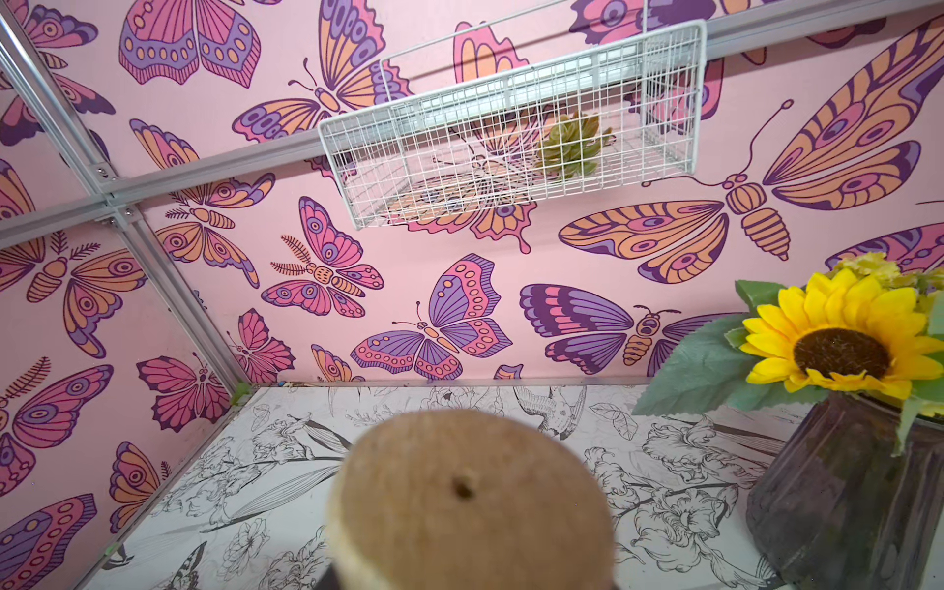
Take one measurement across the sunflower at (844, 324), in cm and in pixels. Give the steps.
True span ≈ 6.5 cm
Opposite edges: (840, 390), (848, 269)
Span in the image = √((848 - 840)² + (390 - 269)²) = 121 px
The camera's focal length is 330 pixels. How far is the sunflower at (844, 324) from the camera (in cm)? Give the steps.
Depth = focal length · true span / span in the image = 330 · 6.5 / 121 = 17.7 cm
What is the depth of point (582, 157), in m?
0.265
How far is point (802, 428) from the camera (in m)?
0.270
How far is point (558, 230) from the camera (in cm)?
44.9
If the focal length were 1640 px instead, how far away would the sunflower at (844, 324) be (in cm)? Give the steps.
Depth = focal length · true span / span in the image = 1640 · 6.5 / 121 = 88.1 cm
